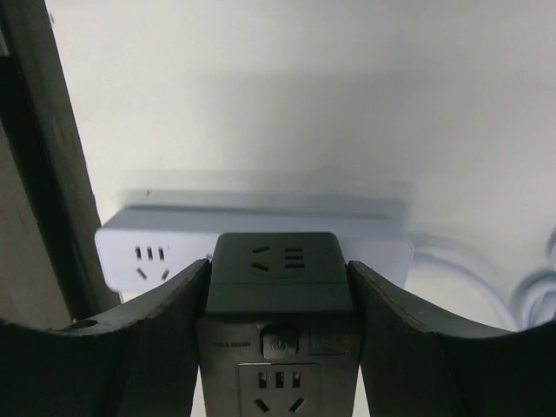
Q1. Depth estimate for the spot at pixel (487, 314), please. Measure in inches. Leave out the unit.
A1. 10.1

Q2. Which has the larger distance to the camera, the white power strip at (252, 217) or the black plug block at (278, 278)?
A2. white power strip

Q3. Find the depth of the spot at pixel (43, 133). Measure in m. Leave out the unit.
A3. 0.190

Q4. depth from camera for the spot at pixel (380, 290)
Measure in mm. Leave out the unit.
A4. 106

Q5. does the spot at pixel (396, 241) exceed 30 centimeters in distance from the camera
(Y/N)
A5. N

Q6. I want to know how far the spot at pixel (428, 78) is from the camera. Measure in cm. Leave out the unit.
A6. 17.6

